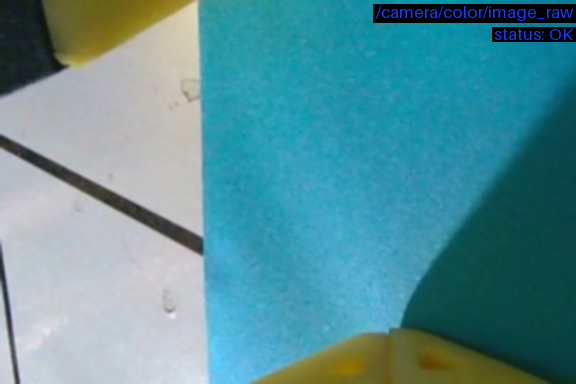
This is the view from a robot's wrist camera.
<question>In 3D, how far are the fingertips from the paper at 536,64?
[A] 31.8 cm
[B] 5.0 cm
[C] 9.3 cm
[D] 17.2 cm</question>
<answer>B</answer>
